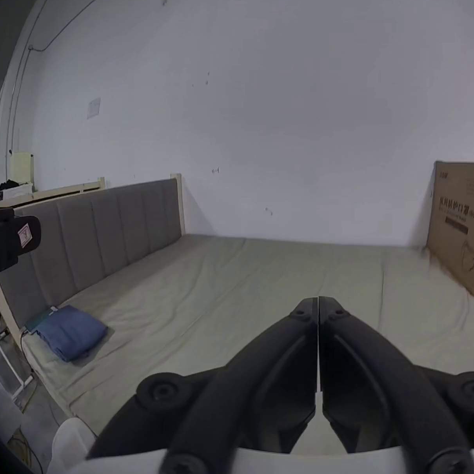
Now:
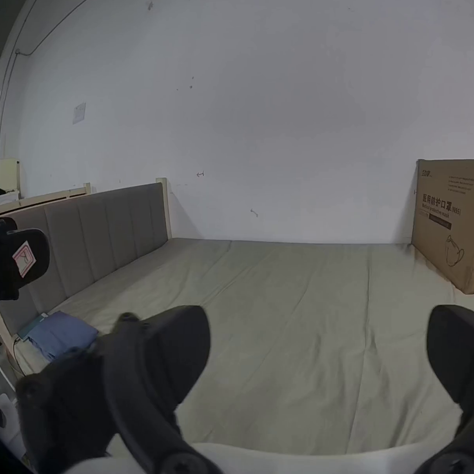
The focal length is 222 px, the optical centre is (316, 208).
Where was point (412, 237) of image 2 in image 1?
[428, 240]
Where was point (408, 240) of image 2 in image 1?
[424, 243]
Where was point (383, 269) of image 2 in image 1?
[397, 273]
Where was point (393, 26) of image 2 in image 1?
[411, 24]
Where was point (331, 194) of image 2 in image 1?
[347, 194]
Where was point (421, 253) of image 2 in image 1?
[436, 256]
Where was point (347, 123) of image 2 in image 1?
[364, 122]
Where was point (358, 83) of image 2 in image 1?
[377, 82]
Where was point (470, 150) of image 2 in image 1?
out of view
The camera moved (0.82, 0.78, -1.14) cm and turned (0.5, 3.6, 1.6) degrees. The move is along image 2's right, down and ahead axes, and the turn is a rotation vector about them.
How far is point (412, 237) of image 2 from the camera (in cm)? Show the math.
Same point in image 1: (428, 240)
Lens distortion: too large to triangulate
Depth ≈ 124.1 cm
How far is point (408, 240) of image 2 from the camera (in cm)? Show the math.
Same point in image 1: (424, 243)
Lens distortion: too large to triangulate
Depth ≈ 126.1 cm
